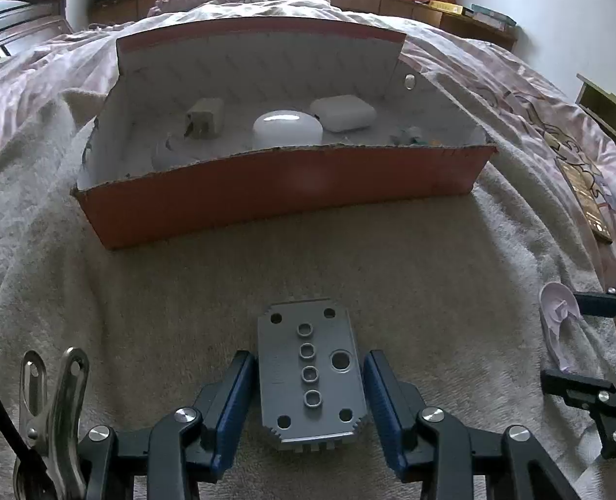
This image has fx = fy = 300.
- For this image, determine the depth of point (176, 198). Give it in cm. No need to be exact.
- 14 cm
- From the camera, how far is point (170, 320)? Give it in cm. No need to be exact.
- 13 cm
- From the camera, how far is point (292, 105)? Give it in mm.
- 273 mm
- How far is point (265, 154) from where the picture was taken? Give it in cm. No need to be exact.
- 14 cm
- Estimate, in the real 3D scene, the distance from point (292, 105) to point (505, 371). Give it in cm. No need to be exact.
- 28 cm
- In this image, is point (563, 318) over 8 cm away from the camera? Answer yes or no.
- yes
